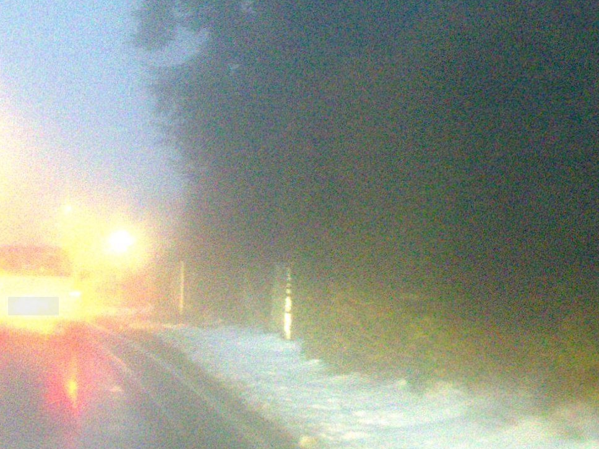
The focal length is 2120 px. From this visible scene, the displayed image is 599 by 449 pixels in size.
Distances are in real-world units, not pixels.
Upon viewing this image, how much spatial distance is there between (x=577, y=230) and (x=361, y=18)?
2127 centimetres

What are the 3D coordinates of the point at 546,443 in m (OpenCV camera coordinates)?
(1.62, 1.43, 13.99)

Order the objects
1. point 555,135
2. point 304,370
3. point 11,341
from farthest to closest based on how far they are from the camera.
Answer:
point 11,341, point 304,370, point 555,135

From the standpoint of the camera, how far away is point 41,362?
29.8m

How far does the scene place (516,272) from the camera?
13402 mm

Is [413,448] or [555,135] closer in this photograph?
[555,135]

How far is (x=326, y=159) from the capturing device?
20214 mm

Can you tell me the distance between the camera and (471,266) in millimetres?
14400

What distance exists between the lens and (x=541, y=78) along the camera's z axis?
12.6 metres

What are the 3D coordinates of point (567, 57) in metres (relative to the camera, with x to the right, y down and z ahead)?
(1.64, -1.01, 13.08)

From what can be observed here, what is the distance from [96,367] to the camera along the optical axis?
29.9 metres

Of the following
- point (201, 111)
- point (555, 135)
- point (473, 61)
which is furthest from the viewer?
point (201, 111)

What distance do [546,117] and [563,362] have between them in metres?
1.61

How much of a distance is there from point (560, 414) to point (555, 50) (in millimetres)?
2661

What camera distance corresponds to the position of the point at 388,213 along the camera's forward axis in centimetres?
1746

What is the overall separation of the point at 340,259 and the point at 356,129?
2107 millimetres

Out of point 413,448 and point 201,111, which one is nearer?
point 413,448

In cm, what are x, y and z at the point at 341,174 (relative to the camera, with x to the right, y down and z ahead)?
(40, -48, 2039)

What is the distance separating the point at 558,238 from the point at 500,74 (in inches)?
59.2

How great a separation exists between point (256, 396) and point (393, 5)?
624 inches

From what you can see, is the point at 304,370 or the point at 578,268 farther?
the point at 304,370

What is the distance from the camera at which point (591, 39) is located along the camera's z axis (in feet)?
46.9

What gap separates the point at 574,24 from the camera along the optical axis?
12.0m
